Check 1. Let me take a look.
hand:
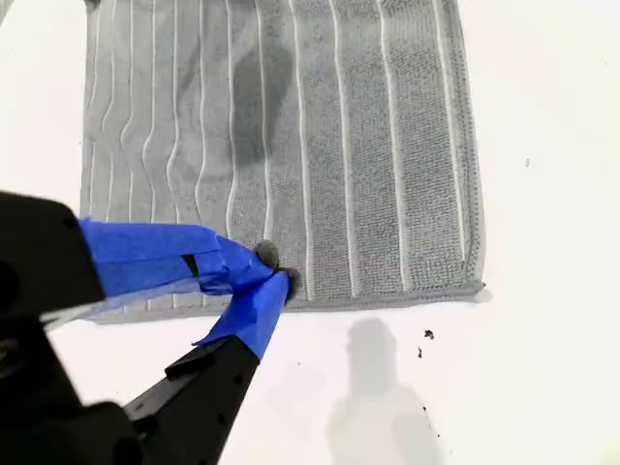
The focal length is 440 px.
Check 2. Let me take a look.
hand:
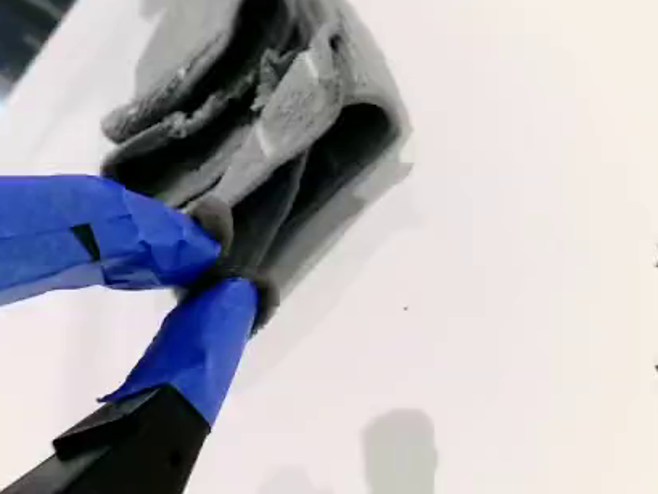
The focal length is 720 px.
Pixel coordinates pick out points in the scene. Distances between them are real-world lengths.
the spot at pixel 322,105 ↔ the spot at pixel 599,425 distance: 95 mm
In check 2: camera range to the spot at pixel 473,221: 170 mm
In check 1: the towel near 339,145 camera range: 208 mm
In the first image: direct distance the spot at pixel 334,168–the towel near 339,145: 11 mm
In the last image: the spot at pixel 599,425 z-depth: 131 mm
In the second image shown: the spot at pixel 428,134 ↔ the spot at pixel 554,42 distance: 38 mm
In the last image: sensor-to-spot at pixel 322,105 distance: 179 mm
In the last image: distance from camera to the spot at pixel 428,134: 194 mm
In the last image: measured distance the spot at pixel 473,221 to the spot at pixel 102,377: 163 mm
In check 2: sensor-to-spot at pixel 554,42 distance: 175 mm
